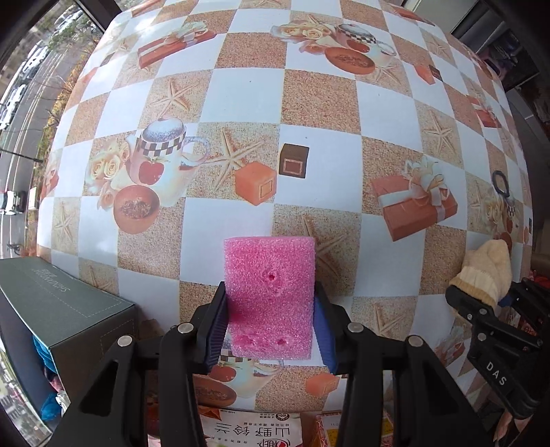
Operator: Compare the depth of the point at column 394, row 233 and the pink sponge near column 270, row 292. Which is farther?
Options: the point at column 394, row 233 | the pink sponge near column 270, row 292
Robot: the point at column 394, row 233
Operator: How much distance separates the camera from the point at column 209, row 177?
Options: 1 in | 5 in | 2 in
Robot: 5 in
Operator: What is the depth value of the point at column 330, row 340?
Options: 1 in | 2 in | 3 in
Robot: 3 in
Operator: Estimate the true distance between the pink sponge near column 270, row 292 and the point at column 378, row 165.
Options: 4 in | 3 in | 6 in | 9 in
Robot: 4 in
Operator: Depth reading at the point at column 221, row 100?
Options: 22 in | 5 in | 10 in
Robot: 5 in
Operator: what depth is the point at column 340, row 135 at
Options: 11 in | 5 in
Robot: 5 in
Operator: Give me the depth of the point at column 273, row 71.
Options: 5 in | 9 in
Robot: 5 in
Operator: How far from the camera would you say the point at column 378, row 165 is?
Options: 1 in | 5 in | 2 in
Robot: 5 in
